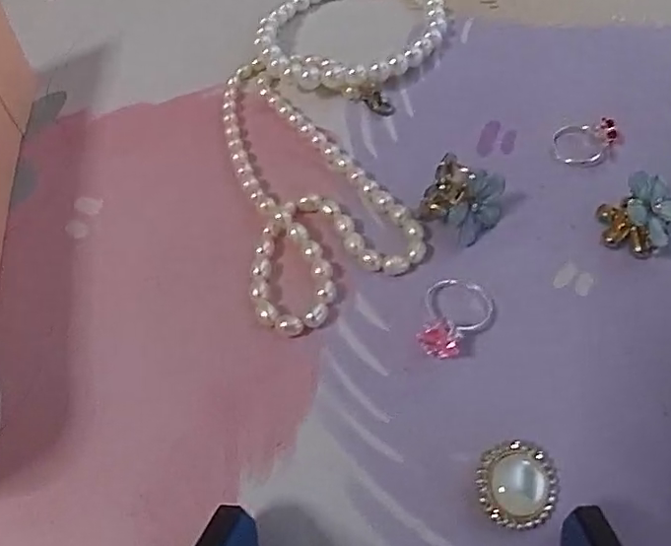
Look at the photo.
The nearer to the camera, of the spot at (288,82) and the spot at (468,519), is the spot at (468,519).
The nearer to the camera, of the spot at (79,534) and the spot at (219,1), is the spot at (79,534).
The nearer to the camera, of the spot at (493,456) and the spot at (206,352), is the spot at (493,456).
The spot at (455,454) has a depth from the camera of 13.0cm.
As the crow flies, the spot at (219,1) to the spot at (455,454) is 21.4cm.
